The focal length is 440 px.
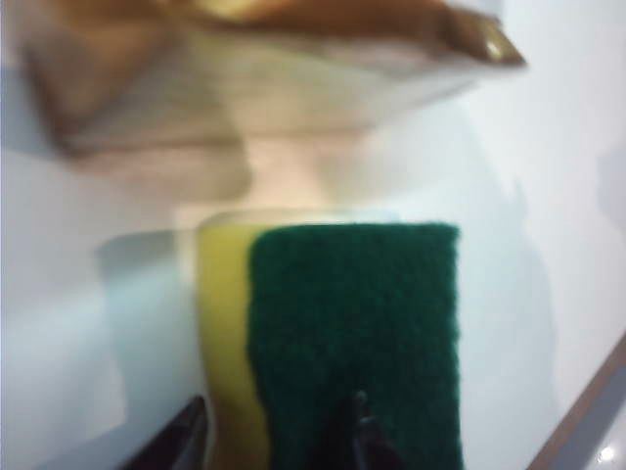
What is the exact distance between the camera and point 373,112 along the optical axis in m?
0.12

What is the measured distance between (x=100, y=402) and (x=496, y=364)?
0.16 metres

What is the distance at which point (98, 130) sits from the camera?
7.9cm

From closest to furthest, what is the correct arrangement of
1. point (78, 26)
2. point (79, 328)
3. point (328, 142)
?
1. point (78, 26)
2. point (79, 328)
3. point (328, 142)

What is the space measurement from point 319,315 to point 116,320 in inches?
1.71

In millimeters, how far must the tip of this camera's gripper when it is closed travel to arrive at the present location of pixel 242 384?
12

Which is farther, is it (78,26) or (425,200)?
(425,200)

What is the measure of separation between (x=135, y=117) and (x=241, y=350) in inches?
2.13

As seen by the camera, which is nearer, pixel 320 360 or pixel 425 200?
pixel 320 360

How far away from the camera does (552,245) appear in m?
0.24

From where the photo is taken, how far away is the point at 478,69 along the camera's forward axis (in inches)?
4.02

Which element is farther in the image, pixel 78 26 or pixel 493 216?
pixel 493 216

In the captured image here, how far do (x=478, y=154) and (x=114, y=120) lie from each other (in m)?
0.16

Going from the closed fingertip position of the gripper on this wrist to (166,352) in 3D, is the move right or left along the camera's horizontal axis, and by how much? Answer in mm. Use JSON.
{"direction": "left", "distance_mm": 25}

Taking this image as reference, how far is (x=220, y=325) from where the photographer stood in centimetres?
10.3

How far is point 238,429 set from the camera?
102 millimetres

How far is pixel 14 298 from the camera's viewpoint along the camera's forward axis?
0.268 ft

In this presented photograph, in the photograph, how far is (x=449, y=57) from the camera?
89 mm

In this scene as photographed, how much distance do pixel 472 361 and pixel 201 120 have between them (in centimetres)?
14.6

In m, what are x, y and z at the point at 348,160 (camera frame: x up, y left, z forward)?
(0.024, -0.009, 0.140)

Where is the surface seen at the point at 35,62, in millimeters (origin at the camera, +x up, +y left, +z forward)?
(30, 49, 77)

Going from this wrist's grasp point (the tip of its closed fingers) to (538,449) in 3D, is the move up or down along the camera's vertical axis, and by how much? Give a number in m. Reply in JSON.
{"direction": "down", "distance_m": 0.065}

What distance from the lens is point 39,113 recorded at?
0.09 m

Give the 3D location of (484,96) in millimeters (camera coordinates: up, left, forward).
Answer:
(63, -73, 200)

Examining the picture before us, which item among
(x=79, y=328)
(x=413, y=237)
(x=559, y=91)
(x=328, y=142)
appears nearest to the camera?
(x=79, y=328)

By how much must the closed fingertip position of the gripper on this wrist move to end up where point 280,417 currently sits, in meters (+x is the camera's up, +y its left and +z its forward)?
(-0.003, 0.000, 0.004)
